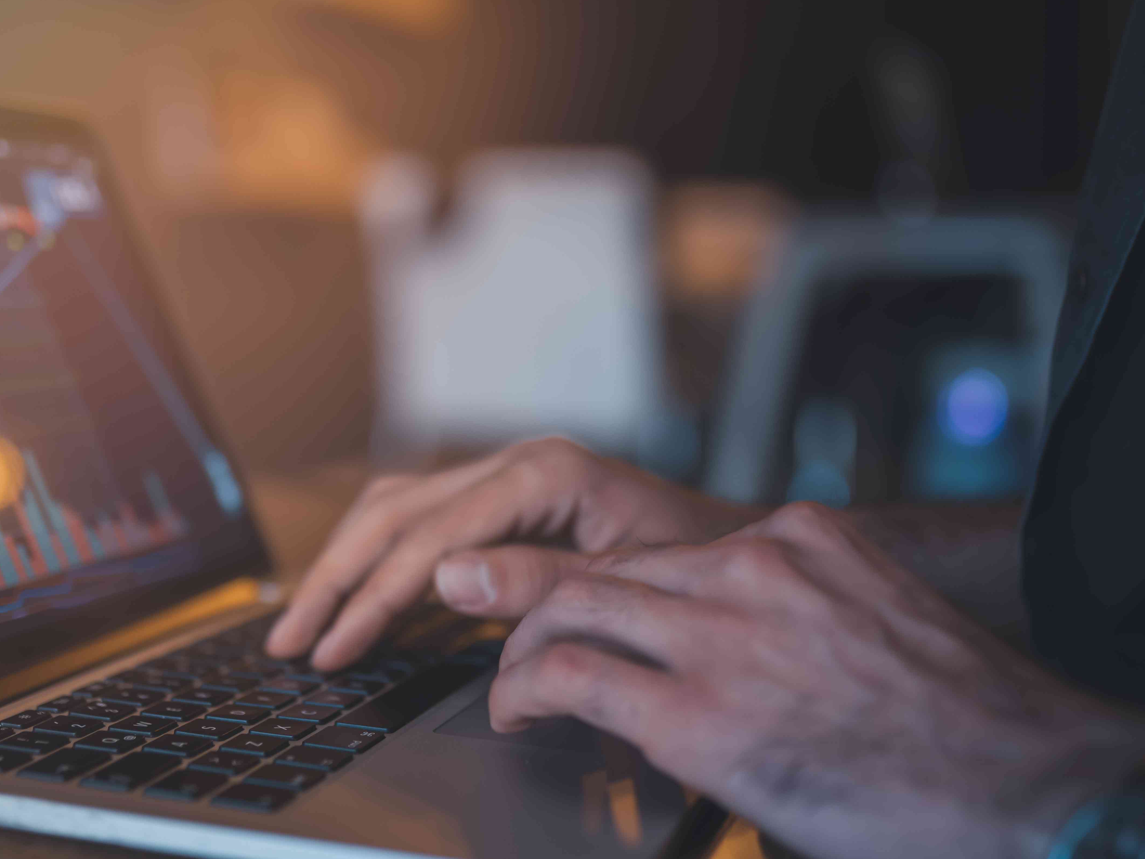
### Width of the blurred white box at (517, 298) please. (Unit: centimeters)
30.6 centimeters, roughly.

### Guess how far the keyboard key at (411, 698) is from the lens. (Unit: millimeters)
The camera is 351 millimeters from the keyboard key at (411, 698).

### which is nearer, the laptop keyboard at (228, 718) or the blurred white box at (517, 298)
It's the laptop keyboard.

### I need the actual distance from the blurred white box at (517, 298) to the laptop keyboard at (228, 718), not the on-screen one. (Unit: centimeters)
It's about 114.8 centimeters.

